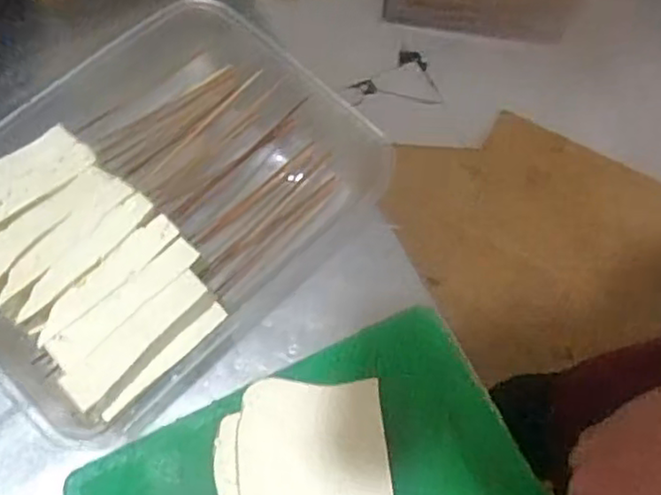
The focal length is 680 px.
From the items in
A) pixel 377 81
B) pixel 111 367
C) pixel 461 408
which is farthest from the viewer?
pixel 377 81

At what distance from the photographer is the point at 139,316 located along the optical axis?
481mm

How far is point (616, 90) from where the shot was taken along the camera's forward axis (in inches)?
71.01

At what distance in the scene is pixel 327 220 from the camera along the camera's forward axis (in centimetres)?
60.5

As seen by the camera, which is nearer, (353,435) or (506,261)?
(353,435)

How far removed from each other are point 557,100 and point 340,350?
1446mm

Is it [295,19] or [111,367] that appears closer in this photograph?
[111,367]

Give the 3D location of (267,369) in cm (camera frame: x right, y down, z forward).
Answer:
(-5.2, 10.0, 54.9)

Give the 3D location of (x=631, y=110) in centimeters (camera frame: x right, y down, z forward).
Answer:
(72.7, -33.2, 176.1)

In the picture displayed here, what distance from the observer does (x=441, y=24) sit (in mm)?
1791

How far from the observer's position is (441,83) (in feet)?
5.740

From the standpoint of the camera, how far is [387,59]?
1.820m

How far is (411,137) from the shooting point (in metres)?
1.734

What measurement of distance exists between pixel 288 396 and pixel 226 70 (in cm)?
32.3

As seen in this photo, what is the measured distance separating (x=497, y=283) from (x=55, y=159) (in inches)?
45.16

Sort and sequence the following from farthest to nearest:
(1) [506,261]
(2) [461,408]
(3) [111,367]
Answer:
(1) [506,261] > (2) [461,408] > (3) [111,367]

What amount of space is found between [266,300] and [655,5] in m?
1.688

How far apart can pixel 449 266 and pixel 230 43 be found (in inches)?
37.03

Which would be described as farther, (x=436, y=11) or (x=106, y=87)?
(x=436, y=11)

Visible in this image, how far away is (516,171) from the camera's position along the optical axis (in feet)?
5.309

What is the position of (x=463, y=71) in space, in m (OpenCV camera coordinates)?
(0.328, -0.441, 1.772)

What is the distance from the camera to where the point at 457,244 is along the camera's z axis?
1501 millimetres

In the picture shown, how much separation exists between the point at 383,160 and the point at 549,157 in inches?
15.93
